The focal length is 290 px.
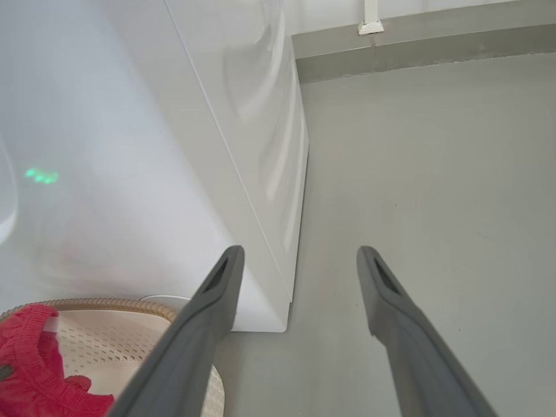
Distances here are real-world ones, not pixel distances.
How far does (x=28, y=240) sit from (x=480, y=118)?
722mm

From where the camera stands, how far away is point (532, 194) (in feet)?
1.33

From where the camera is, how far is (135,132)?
0.14m

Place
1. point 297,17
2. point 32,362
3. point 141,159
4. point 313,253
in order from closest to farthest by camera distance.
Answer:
point 141,159 < point 32,362 < point 313,253 < point 297,17

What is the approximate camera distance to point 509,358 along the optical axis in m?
0.28

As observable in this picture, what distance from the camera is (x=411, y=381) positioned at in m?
0.06

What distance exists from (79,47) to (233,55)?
128 millimetres

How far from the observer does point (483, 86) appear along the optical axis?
616 millimetres

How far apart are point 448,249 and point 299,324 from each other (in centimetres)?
23.1

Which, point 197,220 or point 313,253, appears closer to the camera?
point 197,220

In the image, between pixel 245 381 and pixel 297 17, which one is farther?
pixel 297 17

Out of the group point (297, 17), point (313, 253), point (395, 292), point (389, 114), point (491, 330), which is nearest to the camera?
point (395, 292)

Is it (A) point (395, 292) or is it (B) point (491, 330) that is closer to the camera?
(A) point (395, 292)

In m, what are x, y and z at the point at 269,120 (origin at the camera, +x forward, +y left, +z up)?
(0.309, 0.009, 0.096)

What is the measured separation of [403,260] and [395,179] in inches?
6.51

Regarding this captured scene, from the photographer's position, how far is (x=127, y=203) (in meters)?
0.18

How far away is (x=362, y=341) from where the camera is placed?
33.2 cm

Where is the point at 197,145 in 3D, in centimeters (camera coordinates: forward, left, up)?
(16.3, 4.6, 3.6)

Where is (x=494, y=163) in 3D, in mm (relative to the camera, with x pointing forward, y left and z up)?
(464, -374, 78)

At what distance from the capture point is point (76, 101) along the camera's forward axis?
126mm

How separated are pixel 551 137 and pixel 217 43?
0.60 meters

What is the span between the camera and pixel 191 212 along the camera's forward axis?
17.7cm

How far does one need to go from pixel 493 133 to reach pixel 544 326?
368mm
